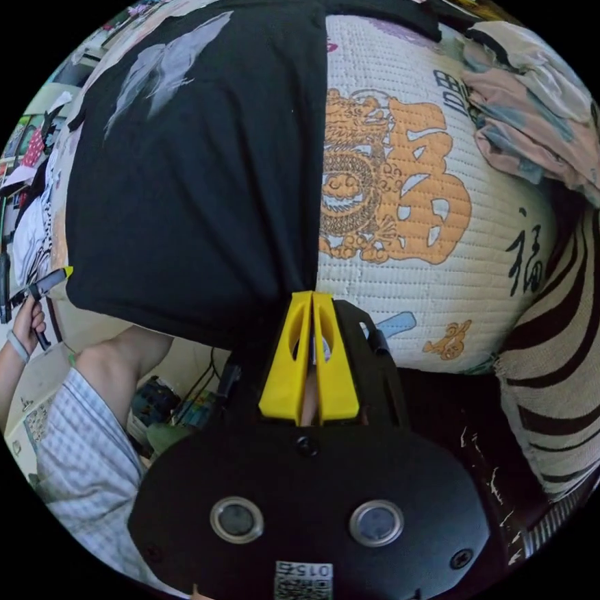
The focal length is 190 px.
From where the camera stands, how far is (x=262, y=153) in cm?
12.4

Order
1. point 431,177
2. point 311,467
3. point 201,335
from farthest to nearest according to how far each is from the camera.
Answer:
point 201,335, point 431,177, point 311,467

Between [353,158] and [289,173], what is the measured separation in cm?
5.0

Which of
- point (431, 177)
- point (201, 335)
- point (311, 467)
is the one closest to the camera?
point (311, 467)

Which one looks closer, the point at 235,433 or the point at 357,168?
the point at 235,433

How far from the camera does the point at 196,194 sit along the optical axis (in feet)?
0.46

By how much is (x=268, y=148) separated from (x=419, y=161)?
0.12 metres

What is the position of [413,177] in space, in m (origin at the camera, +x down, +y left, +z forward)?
(-0.095, -0.087, 0.115)

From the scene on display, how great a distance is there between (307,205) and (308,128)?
64 millimetres

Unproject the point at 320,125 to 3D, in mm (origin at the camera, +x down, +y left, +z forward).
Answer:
(-134, -14, 112)

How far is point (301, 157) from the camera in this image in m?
0.12

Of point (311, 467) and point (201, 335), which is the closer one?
point (311, 467)

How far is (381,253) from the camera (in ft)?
0.45

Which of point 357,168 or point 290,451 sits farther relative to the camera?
point 357,168

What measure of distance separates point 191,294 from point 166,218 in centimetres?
7.7

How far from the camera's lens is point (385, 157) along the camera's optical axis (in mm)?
114

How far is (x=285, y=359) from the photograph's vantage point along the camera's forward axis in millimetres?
77

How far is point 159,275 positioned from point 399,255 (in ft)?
0.73

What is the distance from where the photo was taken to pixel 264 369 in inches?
2.89

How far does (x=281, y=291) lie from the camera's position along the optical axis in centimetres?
15.7

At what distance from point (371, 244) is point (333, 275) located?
0.04 metres

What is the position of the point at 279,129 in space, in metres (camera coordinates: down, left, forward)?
(-0.134, 0.019, 0.117)

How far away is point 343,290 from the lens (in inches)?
5.88
